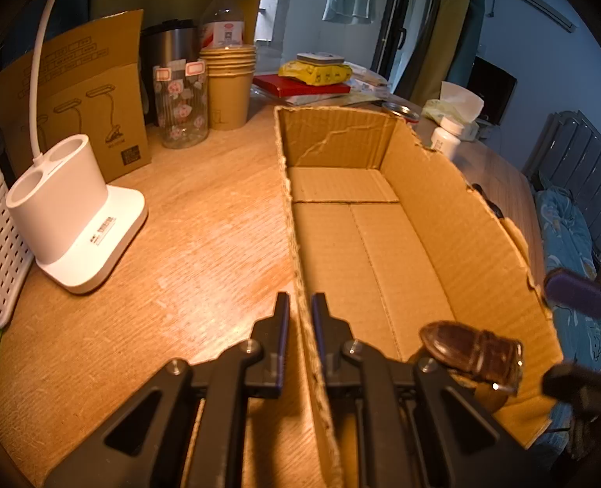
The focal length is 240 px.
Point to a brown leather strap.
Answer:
[471, 355]

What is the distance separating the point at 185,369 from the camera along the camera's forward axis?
65 millimetres

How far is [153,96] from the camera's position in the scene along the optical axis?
0.832ft

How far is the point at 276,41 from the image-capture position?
1.611m

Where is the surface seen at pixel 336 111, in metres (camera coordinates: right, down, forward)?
(0.033, -0.121, 0.193)

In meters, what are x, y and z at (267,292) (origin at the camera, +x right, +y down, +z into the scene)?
(-0.021, 0.030, 0.145)

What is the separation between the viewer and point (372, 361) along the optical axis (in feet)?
0.229

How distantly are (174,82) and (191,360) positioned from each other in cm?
24.9

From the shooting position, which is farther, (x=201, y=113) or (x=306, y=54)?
(x=306, y=54)

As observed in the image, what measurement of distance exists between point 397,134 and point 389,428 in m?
0.232

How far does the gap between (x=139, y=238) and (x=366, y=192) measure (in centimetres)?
20.0

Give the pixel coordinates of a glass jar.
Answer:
(181, 106)

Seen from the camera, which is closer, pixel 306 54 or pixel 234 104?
pixel 234 104

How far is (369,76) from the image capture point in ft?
1.475

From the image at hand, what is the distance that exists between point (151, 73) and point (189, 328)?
0.335 m

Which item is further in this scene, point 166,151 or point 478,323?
point 166,151

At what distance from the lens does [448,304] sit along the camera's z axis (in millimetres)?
148

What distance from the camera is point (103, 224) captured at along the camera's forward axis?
0.461 ft

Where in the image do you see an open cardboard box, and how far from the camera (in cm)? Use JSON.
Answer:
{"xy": [448, 207], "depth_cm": 15.1}

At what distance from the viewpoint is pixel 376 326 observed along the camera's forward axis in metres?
0.136
